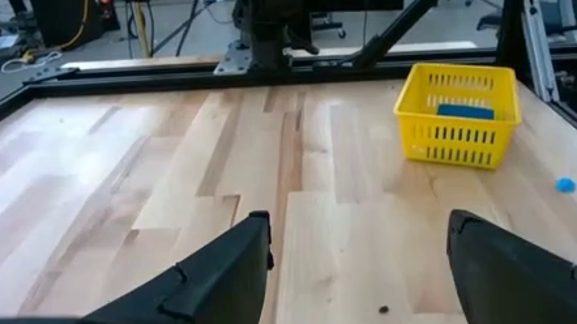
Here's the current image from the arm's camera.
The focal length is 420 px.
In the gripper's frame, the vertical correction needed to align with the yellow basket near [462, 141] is 7.1 cm down.
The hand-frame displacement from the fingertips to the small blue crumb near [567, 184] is 20.8 cm right, 9.8 cm down and 24.7 cm forward.
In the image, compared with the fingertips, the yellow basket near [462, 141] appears higher.
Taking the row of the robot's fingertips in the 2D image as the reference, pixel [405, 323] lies below it.
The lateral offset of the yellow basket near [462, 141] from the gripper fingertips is 12.3 cm right.
